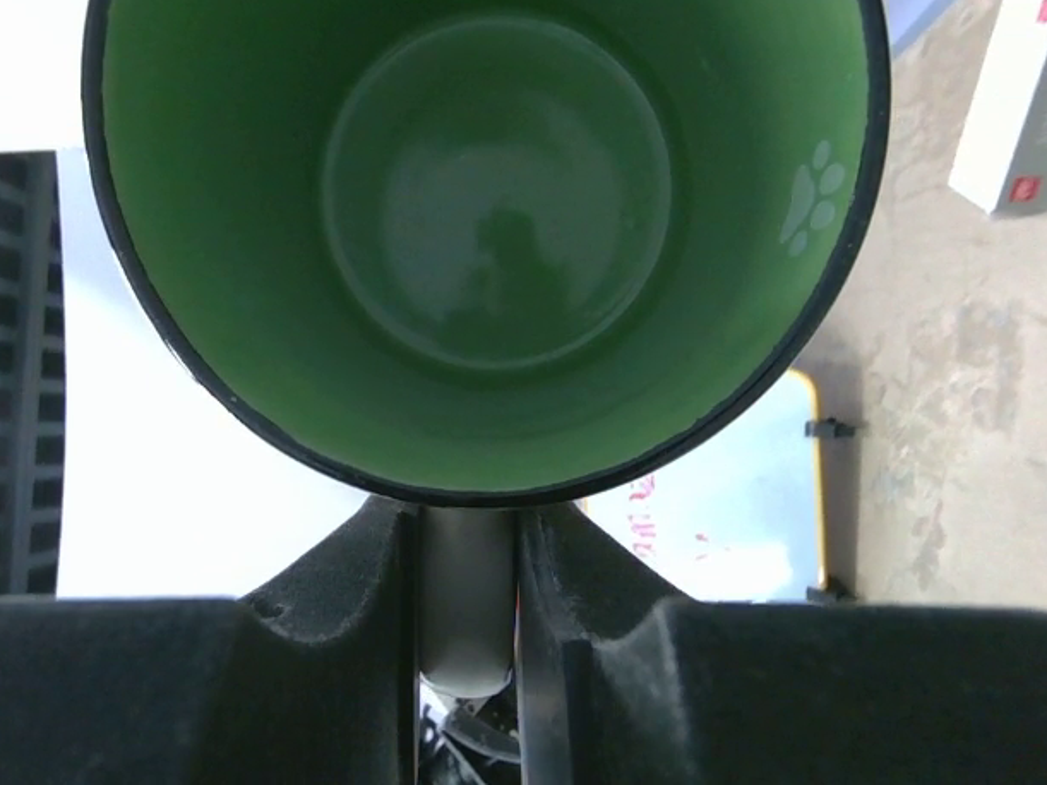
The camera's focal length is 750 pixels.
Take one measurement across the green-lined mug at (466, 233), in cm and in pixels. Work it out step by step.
Actual span ≈ 10.0 cm
Edges: (110, 233), (862, 233)
Span in pixels = 862 − 110 = 752 px
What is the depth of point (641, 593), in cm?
7.8
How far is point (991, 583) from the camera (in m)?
0.45
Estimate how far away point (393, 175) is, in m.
0.15
